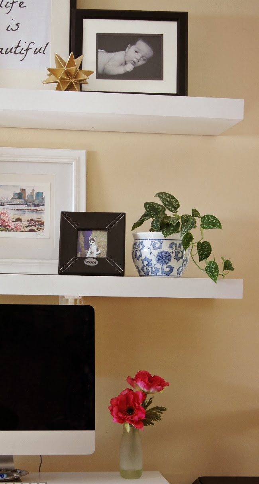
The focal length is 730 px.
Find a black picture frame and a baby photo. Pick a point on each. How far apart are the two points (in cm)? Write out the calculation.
Black picture frame: pixel (152, 30), depth ≈ 196.5 cm
Baby photo: pixel (129, 56), depth ≈ 196.1 cm
Difference in the image plane ≈ 9.5 cm
Depth difference = 196.5 - 196.1 = 0.4 cm
Total distance = sqrt(difference in the image plane^2 + depth difference^2) = sqrt(9.5^2 + 0.4^2) = 9.5 cm
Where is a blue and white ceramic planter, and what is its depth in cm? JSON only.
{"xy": [159, 254], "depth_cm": 182.2}
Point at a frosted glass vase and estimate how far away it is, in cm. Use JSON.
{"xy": [130, 454], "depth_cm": 180.6}
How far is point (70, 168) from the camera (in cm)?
200.7
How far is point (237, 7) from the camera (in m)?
2.11
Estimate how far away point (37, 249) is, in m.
1.98
